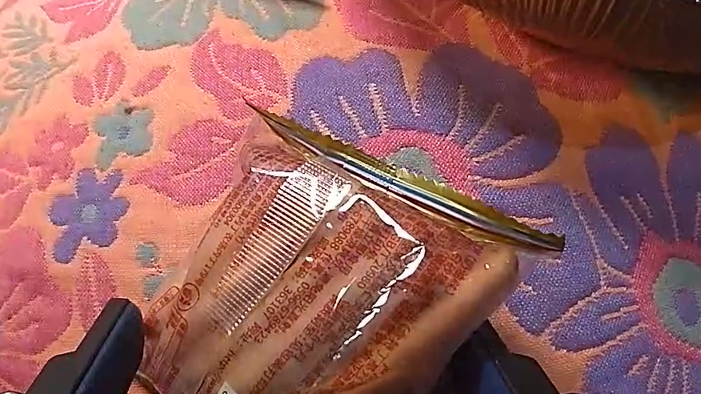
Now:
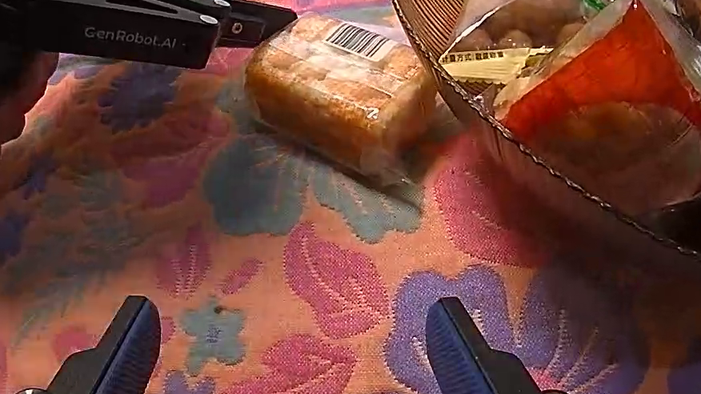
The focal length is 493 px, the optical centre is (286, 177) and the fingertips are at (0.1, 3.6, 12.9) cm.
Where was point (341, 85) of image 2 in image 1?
out of view
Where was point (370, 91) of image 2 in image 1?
out of view
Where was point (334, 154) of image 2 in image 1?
out of view
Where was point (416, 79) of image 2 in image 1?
out of view
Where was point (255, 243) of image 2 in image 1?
[166, 54]
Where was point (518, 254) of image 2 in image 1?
[414, 40]
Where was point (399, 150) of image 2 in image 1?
out of view
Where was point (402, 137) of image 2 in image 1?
out of view
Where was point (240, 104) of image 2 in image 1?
out of view
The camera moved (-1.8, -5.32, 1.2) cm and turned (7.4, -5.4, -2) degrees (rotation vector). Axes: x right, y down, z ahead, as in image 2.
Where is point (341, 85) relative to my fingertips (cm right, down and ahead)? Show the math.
Match in image 1: out of view, so can't triangulate
Estimated depth: about 19.0 cm
Right of the camera = (x - centre x) * depth / focal length = (341 - 286) * 19.0 / 493 = 2.1 cm
Down from the camera = (y - centre y) * depth / focal length = (85 - 177) * 19.0 / 493 = -3.5 cm
Offset = (right, down, depth) - fingertips = (2.1, -3.5, 19.0) - (0.1, 3.6, 12.9) = (2.0, -7.1, 6.1) cm
Between the fingers? no
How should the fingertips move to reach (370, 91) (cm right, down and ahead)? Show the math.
Match in image 1: out of view, so can't triangulate
Estimated depth: about 18.4 cm
Right of the camera = (x - centre x) * depth / focal length = (370 - 286) * 18.4 / 493 = 3.1 cm
Down from the camera = (y - centre y) * depth / focal length = (91 - 177) * 18.4 / 493 = -3.2 cm
Offset = (right, down, depth) - fingertips = (3.1, -3.2, 18.4) - (0.1, 3.6, 12.9) = (3.0, -6.8, 5.5) cm
Between the fingers? no
